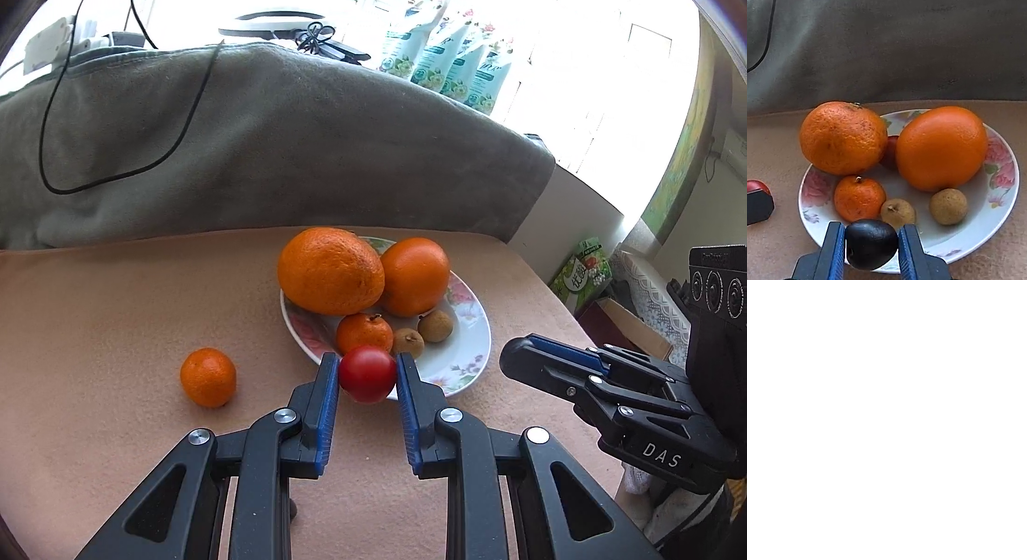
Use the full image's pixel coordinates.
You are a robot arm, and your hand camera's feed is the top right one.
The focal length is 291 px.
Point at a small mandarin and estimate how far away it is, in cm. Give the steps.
Position in the image: (859, 197)
Endpoints: (833, 201), (886, 195)
Apparent size = √((886 − 833)² + (201 − 195)²) = 53 px
Physical size ≈ 4.1 cm
Distance from the camera = focal length × physical size ÷ apparent size = 291 × 4.1 ÷ 53 = 22.5 cm
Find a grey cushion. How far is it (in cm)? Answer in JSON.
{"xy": [937, 35], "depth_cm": 26.6}
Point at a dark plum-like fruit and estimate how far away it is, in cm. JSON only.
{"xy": [870, 244], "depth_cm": 11.4}
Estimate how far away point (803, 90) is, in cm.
35.0
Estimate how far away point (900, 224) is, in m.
0.204
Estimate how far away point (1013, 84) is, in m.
0.282
